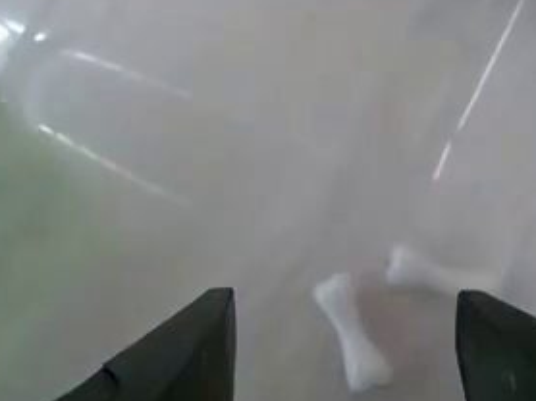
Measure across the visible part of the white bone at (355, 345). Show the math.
Real size ≈ 2.5 cm
Opposite edges: (326, 281), (374, 386)
Size in pixels = sqrt((374 - 326)^2 + (386 - 281)^2) = 115 px
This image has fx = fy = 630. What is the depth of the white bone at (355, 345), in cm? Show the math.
Depth = focal length * real size / size in pixels = 630 * 2.5 / 115 = 13.7 cm
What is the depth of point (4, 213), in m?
0.17
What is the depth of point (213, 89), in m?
0.16
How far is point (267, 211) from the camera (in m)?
0.15
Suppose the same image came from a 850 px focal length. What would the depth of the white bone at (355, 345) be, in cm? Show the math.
Depth = focal length * real size / size in pixels = 850 * 2.5 / 115 = 18.5 cm
